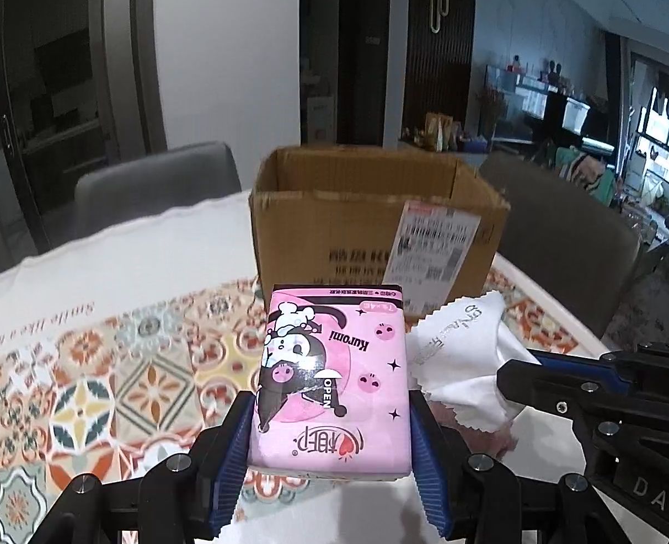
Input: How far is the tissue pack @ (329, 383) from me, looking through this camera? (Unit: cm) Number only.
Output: 10.5
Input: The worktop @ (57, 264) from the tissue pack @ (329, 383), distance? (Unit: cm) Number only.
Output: 62.3
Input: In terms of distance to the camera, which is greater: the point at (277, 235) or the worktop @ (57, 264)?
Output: worktop @ (57, 264)
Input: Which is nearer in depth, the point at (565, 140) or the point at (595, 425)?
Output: point at (595, 425)
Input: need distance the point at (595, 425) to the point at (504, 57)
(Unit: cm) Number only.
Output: 337.7
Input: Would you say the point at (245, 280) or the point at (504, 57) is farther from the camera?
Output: point at (504, 57)
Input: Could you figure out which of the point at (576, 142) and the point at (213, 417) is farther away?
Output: point at (576, 142)
